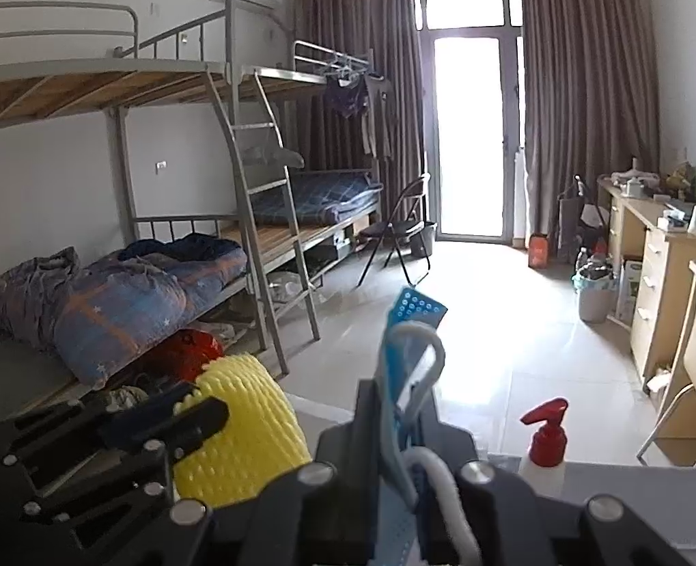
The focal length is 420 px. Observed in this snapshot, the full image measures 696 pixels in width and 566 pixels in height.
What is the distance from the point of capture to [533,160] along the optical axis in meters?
3.157

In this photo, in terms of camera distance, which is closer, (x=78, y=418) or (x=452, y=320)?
(x=78, y=418)

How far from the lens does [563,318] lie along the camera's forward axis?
89.41 inches

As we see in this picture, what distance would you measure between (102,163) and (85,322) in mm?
1458

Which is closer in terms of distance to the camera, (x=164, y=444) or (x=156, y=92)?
(x=164, y=444)

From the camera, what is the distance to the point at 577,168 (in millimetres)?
3017

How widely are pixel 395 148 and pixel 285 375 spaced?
239.3 cm

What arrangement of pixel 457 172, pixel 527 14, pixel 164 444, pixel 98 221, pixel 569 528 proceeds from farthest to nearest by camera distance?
pixel 457 172
pixel 527 14
pixel 98 221
pixel 164 444
pixel 569 528

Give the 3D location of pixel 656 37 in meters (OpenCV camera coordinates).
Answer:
(2.432, -2.033, 2.272)

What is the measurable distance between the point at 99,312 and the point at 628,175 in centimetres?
305.0

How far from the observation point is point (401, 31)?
3.223 metres

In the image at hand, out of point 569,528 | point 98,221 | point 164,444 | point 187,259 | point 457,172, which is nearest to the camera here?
point 569,528

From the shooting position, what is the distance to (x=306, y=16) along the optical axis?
3516 millimetres

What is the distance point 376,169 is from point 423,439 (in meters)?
3.599

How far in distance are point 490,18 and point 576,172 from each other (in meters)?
1.599

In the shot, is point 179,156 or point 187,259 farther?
point 179,156

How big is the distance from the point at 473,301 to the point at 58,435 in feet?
8.702

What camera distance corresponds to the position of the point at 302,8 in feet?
11.480

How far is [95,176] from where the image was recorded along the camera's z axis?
2.129 meters

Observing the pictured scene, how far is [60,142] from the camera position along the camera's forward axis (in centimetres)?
186.1

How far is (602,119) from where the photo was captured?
280.3cm

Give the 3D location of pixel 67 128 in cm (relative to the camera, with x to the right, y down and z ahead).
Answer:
(-163.2, -86.5, 188.4)

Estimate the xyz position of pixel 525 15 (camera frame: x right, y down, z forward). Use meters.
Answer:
(1.421, -2.263, 2.756)
